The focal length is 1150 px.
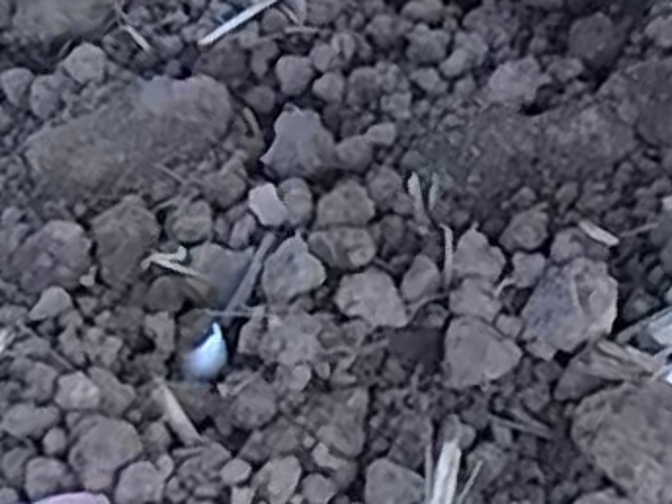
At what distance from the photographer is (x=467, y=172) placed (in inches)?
18.08

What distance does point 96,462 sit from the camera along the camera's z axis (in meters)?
0.38

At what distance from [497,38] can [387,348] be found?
15.5 centimetres

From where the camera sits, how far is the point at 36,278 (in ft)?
1.41

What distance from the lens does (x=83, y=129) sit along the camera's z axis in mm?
465

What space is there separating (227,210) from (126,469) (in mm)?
113

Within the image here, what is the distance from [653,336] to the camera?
0.41 metres

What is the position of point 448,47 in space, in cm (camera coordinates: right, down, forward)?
(4.8, -8.7, 48.6)

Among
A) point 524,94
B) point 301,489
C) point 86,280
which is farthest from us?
point 524,94

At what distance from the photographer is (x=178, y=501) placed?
0.38 m

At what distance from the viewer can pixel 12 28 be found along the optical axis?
0.51 meters

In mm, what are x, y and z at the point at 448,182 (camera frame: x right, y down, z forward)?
(45, -28, 458)

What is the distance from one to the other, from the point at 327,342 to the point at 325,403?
0.082 ft

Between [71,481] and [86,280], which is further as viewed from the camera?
[86,280]

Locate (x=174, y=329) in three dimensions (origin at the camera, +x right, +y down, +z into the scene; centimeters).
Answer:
(-6.0, 2.9, 43.0)

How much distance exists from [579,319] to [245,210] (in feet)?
0.44

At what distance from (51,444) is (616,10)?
0.31 meters

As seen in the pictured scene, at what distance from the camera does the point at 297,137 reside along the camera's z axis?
472 millimetres

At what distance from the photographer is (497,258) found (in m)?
0.42

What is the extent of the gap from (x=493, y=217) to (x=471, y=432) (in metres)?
0.09

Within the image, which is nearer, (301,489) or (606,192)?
(301,489)

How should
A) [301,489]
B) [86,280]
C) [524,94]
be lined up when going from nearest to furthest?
[301,489] < [86,280] < [524,94]

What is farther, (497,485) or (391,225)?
(391,225)
